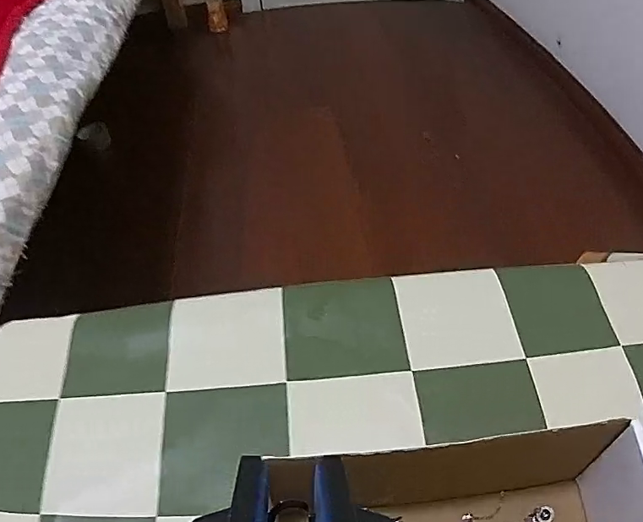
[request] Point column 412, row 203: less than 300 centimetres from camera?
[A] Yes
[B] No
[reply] [A] Yes
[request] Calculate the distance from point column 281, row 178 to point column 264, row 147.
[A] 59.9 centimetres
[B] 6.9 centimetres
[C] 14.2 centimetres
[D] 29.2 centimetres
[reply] [C] 14.2 centimetres
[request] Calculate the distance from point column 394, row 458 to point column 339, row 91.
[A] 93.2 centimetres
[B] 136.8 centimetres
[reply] [B] 136.8 centimetres
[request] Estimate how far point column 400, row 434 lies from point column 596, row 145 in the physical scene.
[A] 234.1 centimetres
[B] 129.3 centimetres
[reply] [B] 129.3 centimetres
